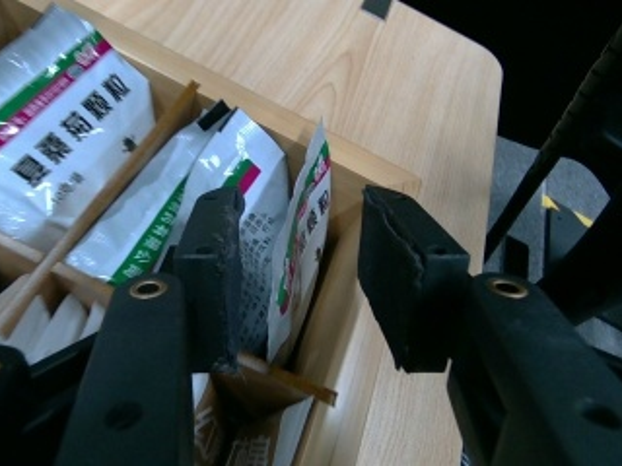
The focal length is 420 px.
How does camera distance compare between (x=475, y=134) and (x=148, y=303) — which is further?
(x=475, y=134)

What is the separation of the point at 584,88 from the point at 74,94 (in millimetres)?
232

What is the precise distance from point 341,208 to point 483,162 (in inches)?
6.91

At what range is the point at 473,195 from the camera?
0.266 m

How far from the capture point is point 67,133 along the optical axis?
0.362 ft

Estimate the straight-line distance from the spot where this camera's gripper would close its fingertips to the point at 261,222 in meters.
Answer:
0.026

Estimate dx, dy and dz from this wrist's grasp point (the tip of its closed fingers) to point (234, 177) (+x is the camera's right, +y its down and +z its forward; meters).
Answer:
(-0.018, -0.012, 0.017)

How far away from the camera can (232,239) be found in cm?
8.1

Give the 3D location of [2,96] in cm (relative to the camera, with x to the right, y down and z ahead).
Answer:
(-8.0, -3.6, 10.2)

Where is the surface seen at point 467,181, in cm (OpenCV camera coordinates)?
(9.6, -3.2, 27.0)

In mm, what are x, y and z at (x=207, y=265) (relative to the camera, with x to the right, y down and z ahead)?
(-18, 5, 71)

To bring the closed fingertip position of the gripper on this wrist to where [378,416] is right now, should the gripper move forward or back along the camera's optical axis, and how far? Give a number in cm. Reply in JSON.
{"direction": "forward", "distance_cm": 6.9}

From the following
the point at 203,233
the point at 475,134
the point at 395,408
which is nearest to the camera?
the point at 203,233

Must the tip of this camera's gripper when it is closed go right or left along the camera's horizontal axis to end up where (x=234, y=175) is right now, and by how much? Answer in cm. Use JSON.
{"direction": "left", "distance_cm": 1.8}

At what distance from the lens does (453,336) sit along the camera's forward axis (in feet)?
0.265

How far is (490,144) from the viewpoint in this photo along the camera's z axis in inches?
11.70

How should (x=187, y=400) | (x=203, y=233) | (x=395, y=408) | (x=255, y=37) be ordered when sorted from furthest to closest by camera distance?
(x=255, y=37), (x=395, y=408), (x=203, y=233), (x=187, y=400)

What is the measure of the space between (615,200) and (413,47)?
0.203m

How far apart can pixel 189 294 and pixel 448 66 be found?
0.313 meters

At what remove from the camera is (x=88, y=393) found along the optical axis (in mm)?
50

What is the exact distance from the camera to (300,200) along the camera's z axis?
11.6 centimetres

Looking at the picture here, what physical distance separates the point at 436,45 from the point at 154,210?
29.7 centimetres

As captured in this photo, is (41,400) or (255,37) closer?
(41,400)

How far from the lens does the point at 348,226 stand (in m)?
0.148

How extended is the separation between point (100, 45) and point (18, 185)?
0.164 ft

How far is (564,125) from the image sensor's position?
0.786 ft

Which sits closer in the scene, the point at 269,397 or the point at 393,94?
the point at 269,397
